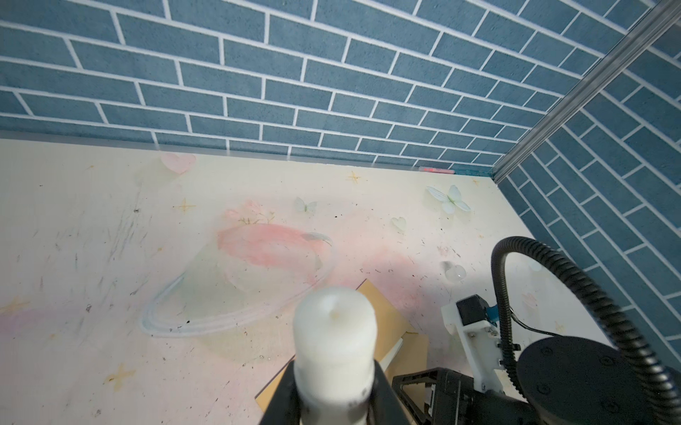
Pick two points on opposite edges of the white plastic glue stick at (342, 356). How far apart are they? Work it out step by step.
Actual size ≈ 2.1 cm
Edge pixels: (296, 356), (372, 356)
Apparent size = 372 - 296 = 76 px
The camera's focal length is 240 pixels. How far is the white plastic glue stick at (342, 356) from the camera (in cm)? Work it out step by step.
Depth = focal length · actual size / apparent size = 240 · 2.1 / 76 = 6.6 cm
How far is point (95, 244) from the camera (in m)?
0.31
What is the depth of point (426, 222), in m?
0.52
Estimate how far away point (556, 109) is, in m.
0.58
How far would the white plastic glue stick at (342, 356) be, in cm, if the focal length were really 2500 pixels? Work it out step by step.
Depth = focal length · actual size / apparent size = 2500 · 2.1 / 76 = 69.1 cm
